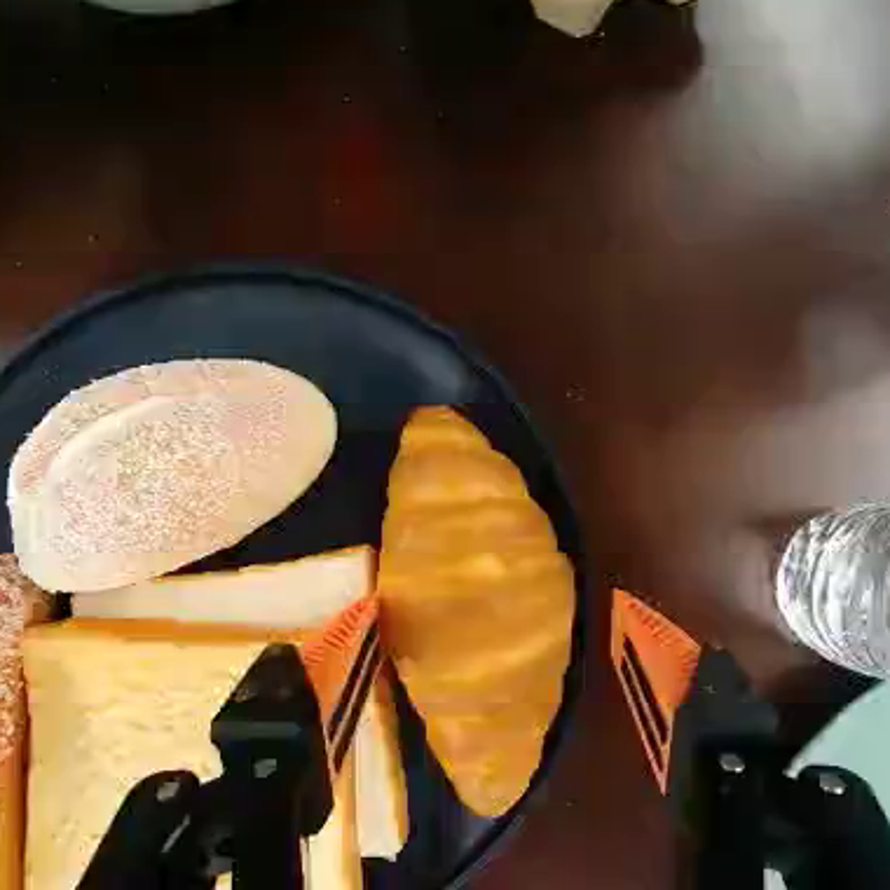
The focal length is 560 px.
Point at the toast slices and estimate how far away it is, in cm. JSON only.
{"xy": [144, 713], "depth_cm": 18.0}
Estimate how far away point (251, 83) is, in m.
0.224
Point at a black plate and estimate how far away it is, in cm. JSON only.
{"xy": [251, 291], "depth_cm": 21.2}
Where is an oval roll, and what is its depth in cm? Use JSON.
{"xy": [167, 469], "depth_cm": 16.8}
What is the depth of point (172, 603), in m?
0.194
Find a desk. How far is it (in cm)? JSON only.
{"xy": [778, 221], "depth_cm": 22.8}
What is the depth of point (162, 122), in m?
0.223
